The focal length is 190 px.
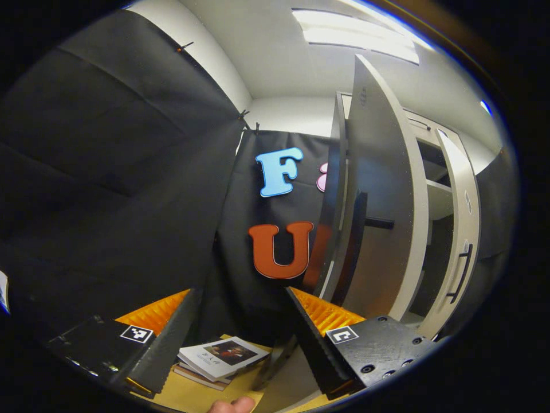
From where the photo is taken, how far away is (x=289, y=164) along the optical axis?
101.4 centimetres

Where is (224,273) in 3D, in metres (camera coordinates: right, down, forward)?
(-0.240, 0.381, 0.834)

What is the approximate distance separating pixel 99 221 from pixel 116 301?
0.325m

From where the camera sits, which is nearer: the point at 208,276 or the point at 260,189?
the point at 208,276

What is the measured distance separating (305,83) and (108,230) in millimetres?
2323

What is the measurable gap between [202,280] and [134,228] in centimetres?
45.2

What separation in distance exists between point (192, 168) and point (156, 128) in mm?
254

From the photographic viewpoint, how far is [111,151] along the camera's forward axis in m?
0.340

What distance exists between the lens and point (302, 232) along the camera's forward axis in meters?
0.896

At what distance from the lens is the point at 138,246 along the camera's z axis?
0.471m

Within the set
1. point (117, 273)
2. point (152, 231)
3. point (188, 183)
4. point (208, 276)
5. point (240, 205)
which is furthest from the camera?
point (240, 205)

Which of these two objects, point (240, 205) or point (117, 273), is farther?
point (240, 205)

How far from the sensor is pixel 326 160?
1005 mm

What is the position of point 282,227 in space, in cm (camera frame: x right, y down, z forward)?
(3.8, 12.0, 92.7)

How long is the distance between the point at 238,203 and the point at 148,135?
23.12 inches

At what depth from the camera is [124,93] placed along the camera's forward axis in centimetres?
29.5

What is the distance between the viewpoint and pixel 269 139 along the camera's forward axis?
1120mm

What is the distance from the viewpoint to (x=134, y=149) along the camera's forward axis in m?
0.422

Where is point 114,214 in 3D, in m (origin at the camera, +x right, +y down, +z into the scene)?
(-0.469, 0.026, 0.387)

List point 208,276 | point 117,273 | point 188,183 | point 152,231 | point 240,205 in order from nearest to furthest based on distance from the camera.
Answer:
point 117,273 < point 152,231 < point 188,183 < point 208,276 < point 240,205

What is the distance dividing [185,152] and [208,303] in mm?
813

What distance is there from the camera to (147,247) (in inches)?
19.78
